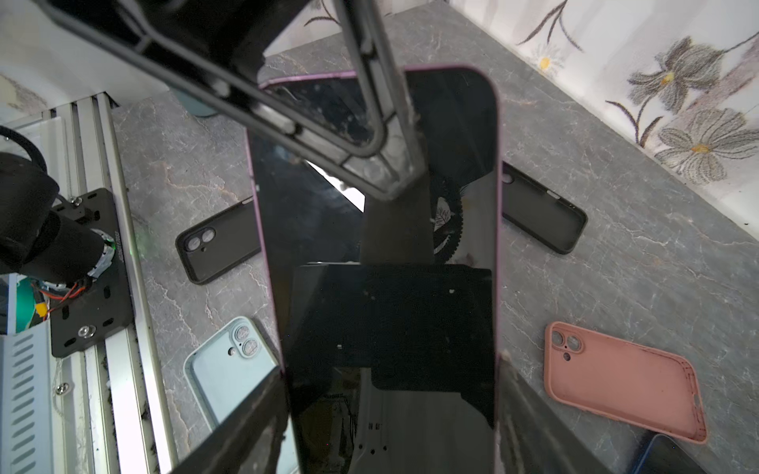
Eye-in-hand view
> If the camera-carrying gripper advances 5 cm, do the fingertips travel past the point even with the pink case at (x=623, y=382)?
no
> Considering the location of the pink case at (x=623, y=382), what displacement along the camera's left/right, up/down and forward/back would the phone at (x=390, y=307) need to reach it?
right 24.5 cm, down 12.9 cm, forward 19.6 cm
